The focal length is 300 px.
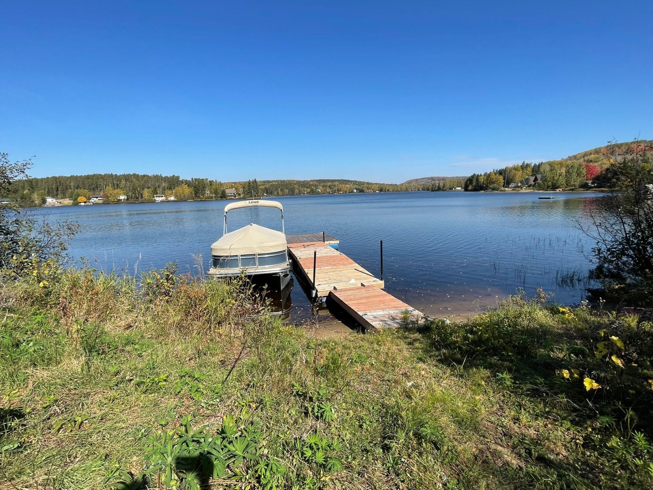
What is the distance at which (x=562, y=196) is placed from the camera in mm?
70000

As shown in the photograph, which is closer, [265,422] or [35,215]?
[265,422]

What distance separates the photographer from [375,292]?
32.2ft

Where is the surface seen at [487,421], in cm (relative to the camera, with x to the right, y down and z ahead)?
(155, 169, 286)

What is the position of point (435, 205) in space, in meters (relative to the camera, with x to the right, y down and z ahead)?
(22.39, -8.23, 61.25)

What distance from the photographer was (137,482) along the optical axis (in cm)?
204

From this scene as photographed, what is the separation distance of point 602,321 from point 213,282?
7123 millimetres

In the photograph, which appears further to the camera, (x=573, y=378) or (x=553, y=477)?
(x=573, y=378)

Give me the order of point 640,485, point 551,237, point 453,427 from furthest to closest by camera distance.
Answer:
point 551,237 > point 453,427 > point 640,485

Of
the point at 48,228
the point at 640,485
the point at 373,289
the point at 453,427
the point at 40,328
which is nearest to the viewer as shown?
the point at 640,485

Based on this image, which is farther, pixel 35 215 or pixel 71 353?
pixel 35 215

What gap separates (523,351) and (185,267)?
1556 cm

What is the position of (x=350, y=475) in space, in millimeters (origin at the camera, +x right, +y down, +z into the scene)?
(182, 1775, 2293)

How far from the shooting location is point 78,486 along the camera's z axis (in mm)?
2002

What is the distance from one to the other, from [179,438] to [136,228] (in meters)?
37.8

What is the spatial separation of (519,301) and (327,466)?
267 inches

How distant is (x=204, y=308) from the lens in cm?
528

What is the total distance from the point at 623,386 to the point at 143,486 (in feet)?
13.7

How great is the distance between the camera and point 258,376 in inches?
136

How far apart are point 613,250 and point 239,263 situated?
1162 centimetres

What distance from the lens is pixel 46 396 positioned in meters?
2.88

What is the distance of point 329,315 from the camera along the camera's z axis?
9.98 m

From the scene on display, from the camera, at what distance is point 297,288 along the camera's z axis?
13.8m
